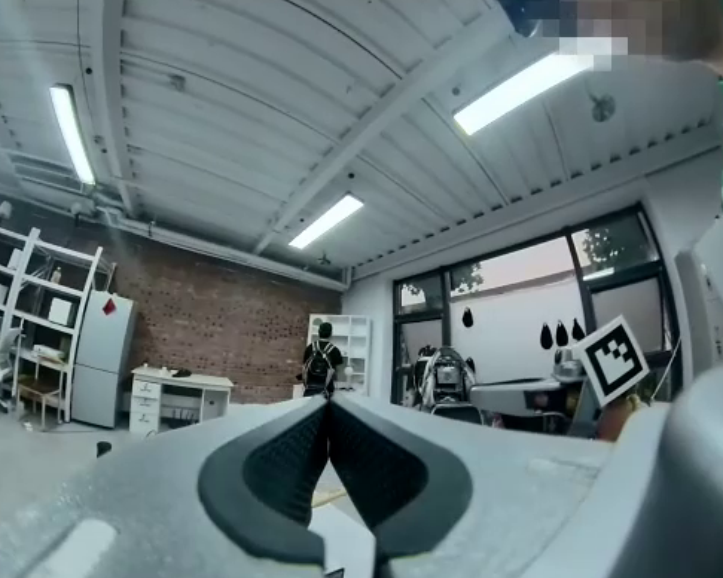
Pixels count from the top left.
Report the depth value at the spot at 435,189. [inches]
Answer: 90.4
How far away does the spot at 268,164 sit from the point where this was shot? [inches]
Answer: 75.0
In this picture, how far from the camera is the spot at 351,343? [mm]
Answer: 3634
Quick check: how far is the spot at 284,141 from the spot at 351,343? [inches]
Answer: 117.5
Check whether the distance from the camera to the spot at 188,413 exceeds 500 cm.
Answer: no
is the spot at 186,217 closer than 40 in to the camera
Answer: no
